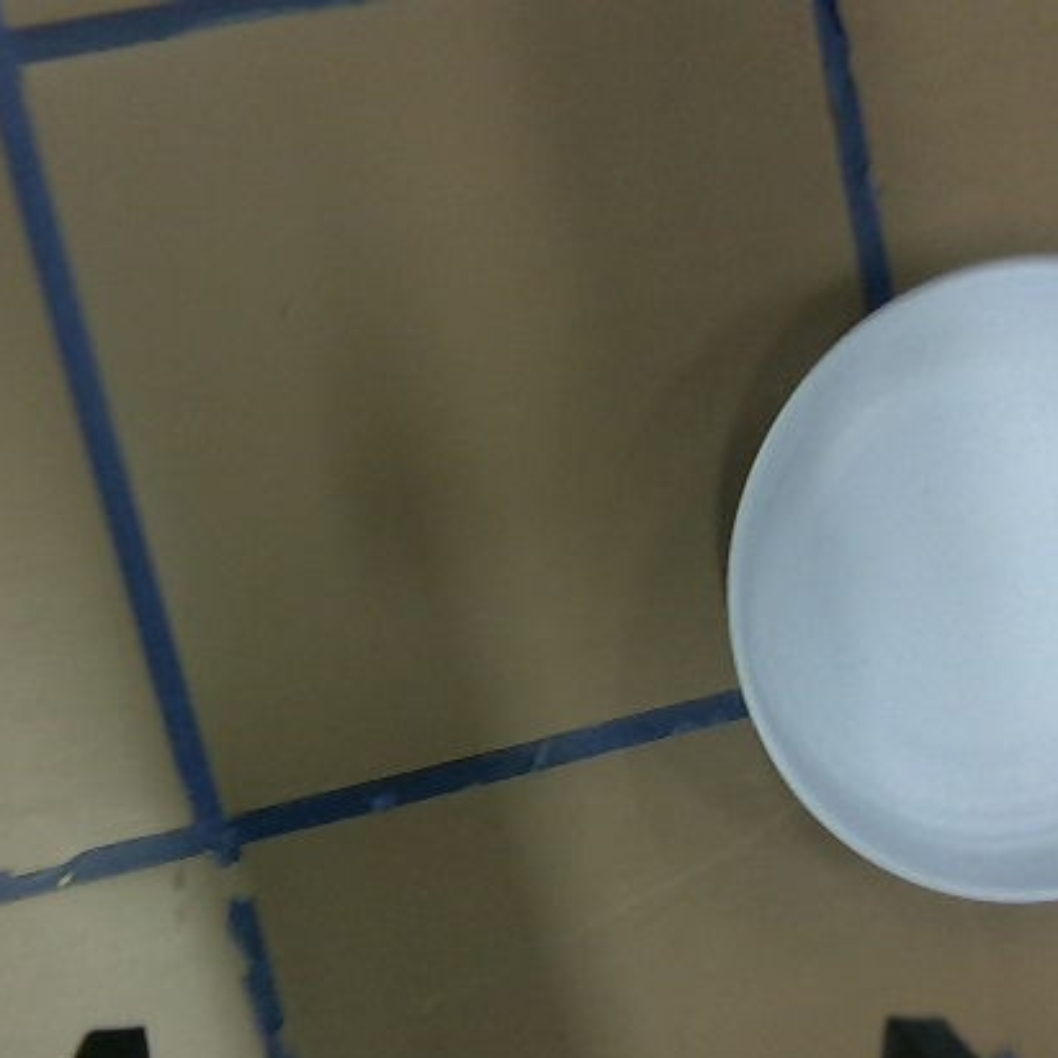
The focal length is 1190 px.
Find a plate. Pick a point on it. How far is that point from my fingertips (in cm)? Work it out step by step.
Where the fingertips would meet: at (506, 1050), depth ≈ 16.0 cm
Plate: at (982, 580), depth ≈ 39.0 cm
Forward = object depth − fingertip depth = 39.0 − 16.0 = 23.0 cm
Right of the fingertips ≈ 17.3 cm
Down from the fingertips ≈ -7.1 cm
Total distance = √(forward² + right² + down²) = √(23.0² + 17.3² + (-7.1)²) = 29.6 cm
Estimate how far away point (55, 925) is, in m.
0.373
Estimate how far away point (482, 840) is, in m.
0.386
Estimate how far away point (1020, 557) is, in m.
0.391
